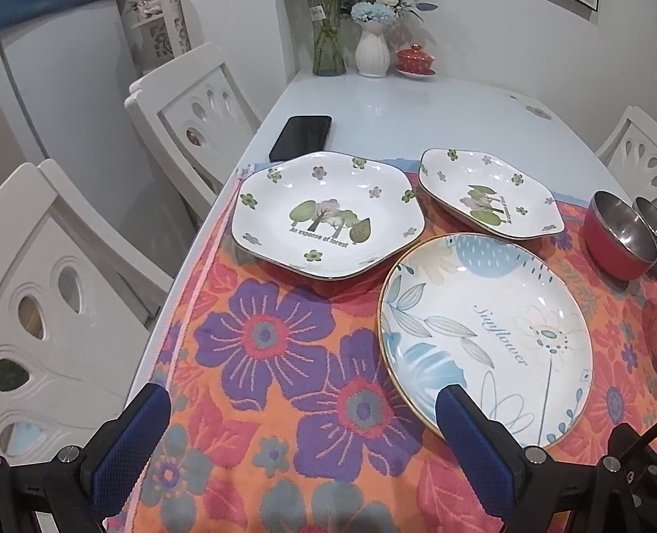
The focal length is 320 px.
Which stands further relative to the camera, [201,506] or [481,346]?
[481,346]

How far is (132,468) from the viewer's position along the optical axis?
0.212 ft

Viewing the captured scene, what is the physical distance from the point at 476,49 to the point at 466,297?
2.928 feet

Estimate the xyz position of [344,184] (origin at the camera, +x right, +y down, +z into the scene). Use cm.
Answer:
(2.0, -9.7, 36.6)

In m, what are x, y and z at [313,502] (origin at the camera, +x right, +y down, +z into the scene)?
(-0.007, 0.152, 0.164)

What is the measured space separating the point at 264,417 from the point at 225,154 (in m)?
0.50

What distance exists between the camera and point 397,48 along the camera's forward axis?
30.45 inches

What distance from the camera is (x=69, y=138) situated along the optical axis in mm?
601

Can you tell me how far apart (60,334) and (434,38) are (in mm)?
1073

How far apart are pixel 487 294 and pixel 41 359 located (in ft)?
1.42

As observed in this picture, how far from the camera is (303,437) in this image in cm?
19.5

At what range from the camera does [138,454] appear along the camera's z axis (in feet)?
0.23

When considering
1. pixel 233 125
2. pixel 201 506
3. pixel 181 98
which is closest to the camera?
pixel 201 506

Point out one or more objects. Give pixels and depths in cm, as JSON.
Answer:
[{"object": "bare tabletop", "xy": [407, 115], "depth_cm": 56.3}, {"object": "floral cloth", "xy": [282, 493], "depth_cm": 16.7}, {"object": "round plate", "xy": [486, 337], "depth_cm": 23.6}, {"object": "black phone", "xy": [301, 136], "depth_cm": 47.9}]

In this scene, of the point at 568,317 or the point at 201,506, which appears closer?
the point at 201,506

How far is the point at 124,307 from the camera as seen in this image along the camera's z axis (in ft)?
1.08

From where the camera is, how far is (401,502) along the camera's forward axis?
0.16 metres

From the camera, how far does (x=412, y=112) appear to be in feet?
1.90
